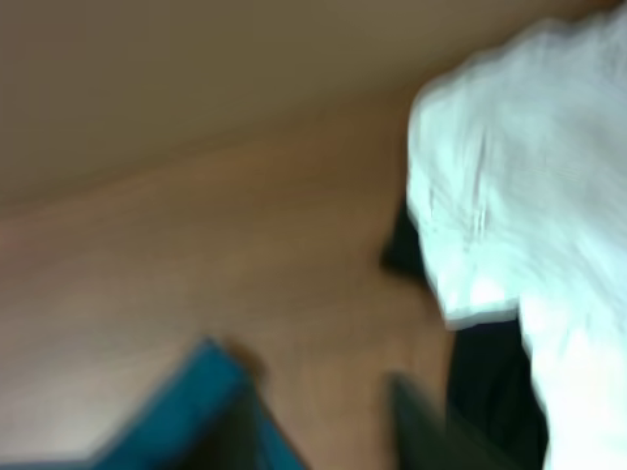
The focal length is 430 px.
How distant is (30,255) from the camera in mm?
518

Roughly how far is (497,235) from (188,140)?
14.23 inches

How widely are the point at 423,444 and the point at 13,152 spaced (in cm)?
54.9

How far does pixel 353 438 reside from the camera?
339mm

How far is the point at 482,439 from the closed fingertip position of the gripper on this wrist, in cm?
27.1

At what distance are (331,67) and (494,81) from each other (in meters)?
0.182

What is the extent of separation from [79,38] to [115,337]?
28.3 centimetres

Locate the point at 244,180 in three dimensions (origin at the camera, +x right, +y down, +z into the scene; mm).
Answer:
(-78, -63, 495)

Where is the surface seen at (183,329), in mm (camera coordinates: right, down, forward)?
(-127, 93, 422)

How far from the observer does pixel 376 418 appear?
0.342 meters

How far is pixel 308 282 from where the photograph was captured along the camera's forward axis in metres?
0.414

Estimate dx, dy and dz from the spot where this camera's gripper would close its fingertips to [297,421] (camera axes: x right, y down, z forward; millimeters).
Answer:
(-17, 122, 261)

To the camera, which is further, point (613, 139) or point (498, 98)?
point (498, 98)

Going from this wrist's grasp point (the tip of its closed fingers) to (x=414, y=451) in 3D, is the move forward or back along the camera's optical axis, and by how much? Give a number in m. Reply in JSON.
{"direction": "back", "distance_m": 0.021}

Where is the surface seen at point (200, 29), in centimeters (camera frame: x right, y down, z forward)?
(-10.3, -19.0, 39.2)

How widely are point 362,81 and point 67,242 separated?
39.7cm

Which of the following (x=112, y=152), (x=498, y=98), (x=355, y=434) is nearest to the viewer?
(x=355, y=434)

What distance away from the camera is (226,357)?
1.304 ft

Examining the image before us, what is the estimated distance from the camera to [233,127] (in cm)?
51.0

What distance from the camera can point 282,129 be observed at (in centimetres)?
51.9

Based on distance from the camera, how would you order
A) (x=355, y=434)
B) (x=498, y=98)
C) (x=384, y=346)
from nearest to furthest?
(x=355, y=434), (x=384, y=346), (x=498, y=98)

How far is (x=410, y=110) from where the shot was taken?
0.487 meters

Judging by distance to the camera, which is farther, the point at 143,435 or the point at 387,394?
the point at 143,435

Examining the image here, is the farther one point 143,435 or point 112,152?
point 112,152

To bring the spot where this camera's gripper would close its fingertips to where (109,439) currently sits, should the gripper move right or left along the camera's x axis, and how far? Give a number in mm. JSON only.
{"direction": "left", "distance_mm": 188}

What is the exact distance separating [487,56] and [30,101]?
49.4cm

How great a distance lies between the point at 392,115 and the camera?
49.1cm
